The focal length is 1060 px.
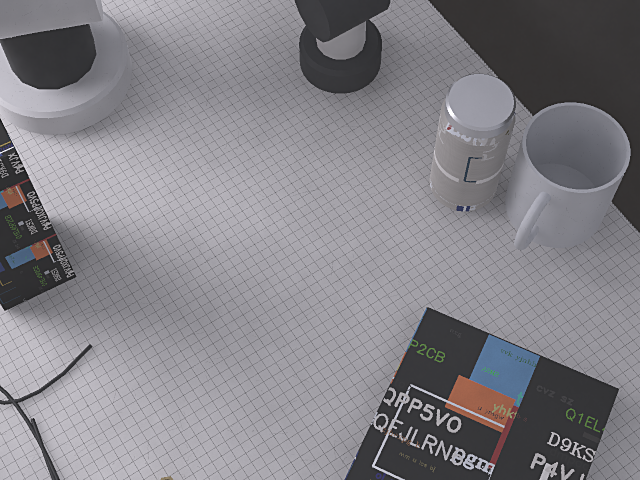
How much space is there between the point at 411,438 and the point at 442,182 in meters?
0.23

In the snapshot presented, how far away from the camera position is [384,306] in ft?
3.00

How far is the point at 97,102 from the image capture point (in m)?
0.98

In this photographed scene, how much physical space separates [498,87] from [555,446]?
0.946ft

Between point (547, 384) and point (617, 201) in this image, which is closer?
point (547, 384)

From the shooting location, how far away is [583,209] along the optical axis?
0.88m

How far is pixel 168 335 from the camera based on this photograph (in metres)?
0.90

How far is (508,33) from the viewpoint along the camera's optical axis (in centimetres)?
125.9

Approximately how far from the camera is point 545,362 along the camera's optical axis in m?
0.86

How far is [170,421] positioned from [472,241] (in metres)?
0.30

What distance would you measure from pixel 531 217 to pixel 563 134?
110 millimetres

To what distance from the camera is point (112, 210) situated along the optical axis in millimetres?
959

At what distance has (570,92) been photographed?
1206mm

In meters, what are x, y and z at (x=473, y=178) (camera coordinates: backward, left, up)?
(-0.899, -0.130, 0.052)

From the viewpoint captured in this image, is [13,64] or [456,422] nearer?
[456,422]

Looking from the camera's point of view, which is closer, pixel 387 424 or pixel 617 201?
pixel 387 424

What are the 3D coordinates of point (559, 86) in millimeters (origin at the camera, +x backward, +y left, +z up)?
(-1220, -275, 176)
